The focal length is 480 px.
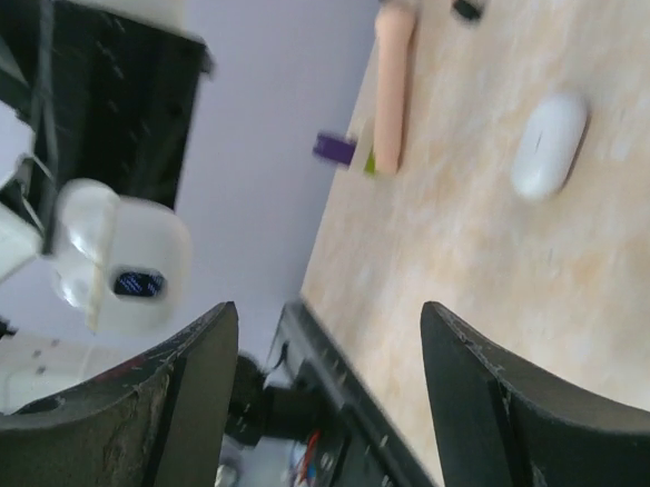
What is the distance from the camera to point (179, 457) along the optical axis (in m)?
0.094

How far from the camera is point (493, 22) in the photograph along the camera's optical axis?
43.8 centimetres

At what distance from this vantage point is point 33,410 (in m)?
0.070

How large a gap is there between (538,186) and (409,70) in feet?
1.239

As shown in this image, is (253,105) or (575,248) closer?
(575,248)

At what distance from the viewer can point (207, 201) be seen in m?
0.800

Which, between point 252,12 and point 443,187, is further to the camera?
point 252,12

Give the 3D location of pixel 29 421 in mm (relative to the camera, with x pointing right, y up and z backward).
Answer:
(-34, -20, -56)

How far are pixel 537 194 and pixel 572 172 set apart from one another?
26 millimetres

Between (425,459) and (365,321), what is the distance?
19.5 cm

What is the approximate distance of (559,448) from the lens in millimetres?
58

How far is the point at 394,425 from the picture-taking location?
42.0cm

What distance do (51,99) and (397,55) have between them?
44.8 cm

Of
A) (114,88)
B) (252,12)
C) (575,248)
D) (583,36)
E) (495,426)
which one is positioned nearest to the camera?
(495,426)

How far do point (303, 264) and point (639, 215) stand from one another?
2.132 feet

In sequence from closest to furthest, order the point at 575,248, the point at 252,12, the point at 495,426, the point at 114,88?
the point at 495,426
the point at 114,88
the point at 575,248
the point at 252,12

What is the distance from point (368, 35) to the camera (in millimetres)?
803

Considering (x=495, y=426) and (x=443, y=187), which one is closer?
(x=495, y=426)

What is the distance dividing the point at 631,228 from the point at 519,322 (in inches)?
3.63

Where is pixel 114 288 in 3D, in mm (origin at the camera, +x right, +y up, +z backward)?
(-77, -16, -178)

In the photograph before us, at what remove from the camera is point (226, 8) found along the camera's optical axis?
0.749 meters

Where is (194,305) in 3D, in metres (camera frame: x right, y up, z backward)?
(-0.222, -0.105, -0.829)

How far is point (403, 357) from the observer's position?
0.437 meters
